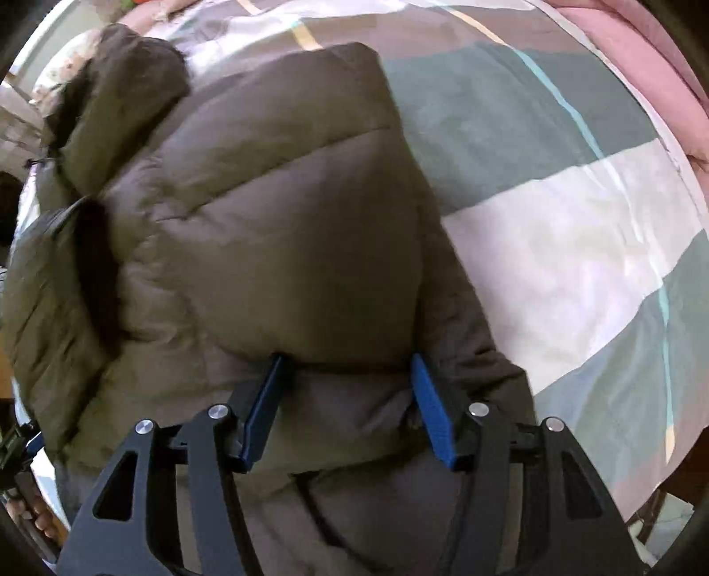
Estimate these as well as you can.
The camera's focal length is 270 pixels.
From where the picture was taken, the point at (289, 190) is about 10.6 centimetres away.
Seen from the camera, the point at (378, 321) lies at a depth of 11.4 centimetres.
The z-distance from the camera to the point at (280, 487) is 13.1 centimetres.
Between the point at (256, 447) and the point at (279, 367), the one that comes first in depth is the point at (256, 447).
The camera sees the point at (390, 291) at a depth of 11.4 centimetres.
